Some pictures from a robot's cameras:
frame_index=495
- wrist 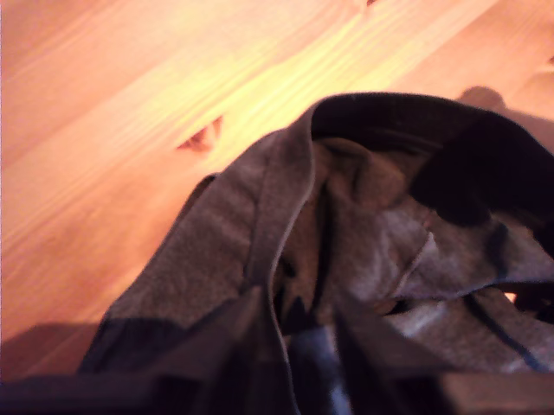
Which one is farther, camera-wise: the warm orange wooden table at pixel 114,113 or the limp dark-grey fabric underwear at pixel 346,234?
The warm orange wooden table.
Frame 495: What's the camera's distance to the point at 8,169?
21.2 centimeters.
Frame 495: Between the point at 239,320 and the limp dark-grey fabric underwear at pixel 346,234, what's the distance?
7.4 centimeters.
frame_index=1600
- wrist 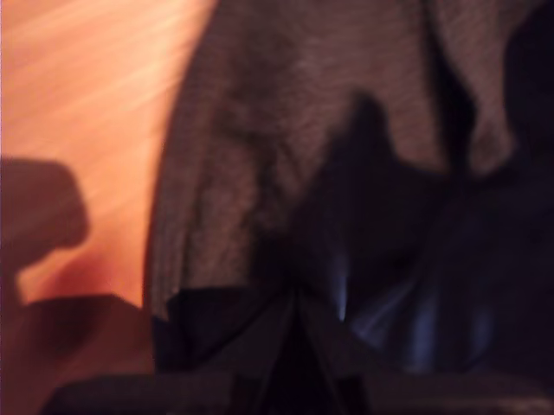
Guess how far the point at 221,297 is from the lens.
12.3 centimeters.
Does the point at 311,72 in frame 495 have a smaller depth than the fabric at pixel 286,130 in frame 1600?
Nope.
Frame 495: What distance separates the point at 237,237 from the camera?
16.2 centimeters.
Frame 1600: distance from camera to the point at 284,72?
12.4 centimeters.
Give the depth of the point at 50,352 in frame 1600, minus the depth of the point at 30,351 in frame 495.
-8.0 centimeters.
